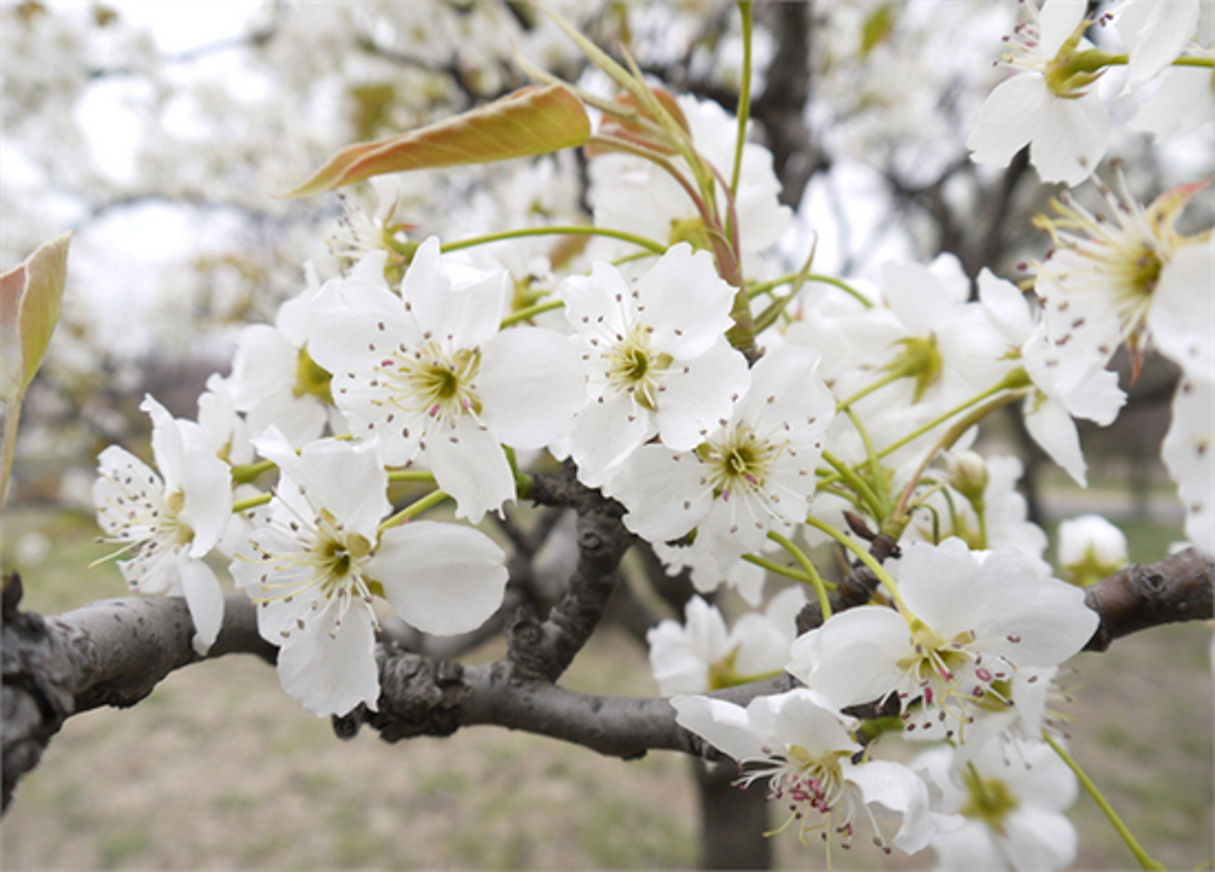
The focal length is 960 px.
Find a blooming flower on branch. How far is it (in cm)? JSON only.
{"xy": [946, 634], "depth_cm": 10.6}
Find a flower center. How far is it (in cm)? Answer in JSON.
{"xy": [321, 570], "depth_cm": 11.2}
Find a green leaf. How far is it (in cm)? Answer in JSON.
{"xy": [465, 140], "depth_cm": 11.8}
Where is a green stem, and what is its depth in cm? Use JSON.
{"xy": [555, 232], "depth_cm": 12.6}
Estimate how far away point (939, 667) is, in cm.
10.6
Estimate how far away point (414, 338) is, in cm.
11.2
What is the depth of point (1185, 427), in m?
0.086
